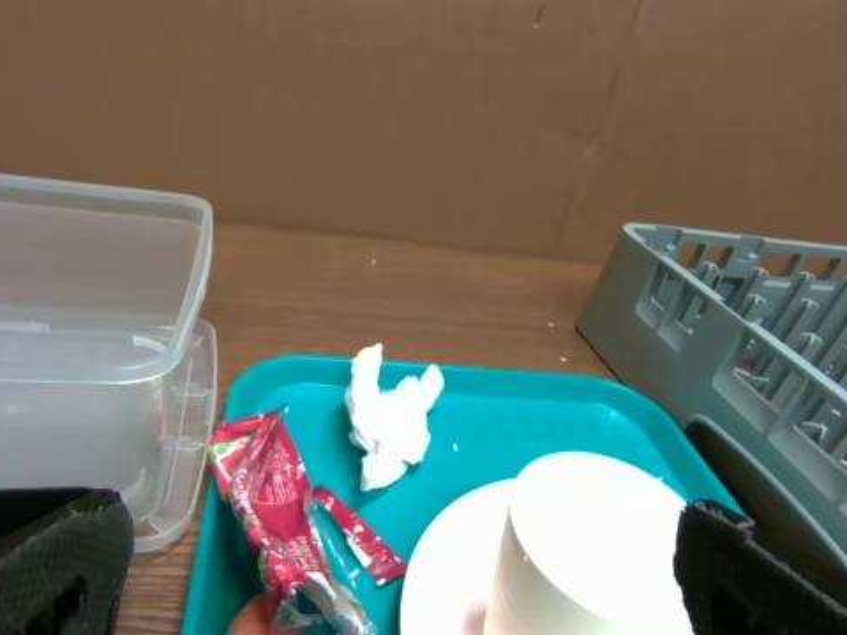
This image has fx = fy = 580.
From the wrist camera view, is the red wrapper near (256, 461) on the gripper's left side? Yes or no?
Yes
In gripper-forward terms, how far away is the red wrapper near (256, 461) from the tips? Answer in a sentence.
Measured along the approach axis, the fingertips are short of the red wrapper near (256, 461) by 150 millimeters.
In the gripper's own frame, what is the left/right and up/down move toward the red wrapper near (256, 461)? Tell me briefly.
It's 73 millimeters left and 114 millimeters down.
